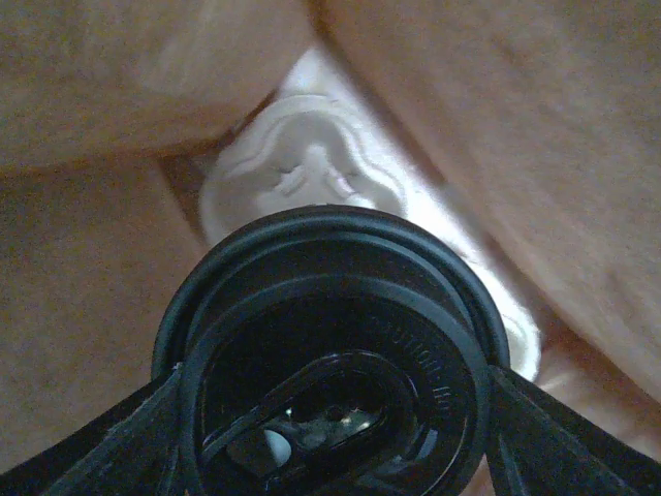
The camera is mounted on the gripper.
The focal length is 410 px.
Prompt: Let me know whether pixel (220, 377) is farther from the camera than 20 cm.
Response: nope

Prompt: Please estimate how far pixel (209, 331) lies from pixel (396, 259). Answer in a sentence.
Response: It's about 4.4 cm.

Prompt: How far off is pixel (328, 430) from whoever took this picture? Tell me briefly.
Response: Depth: 9.2 cm.

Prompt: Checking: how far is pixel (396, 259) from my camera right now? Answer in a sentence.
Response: The depth is 9.5 cm.

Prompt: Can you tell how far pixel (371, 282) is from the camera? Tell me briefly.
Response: 8.2 cm or so.

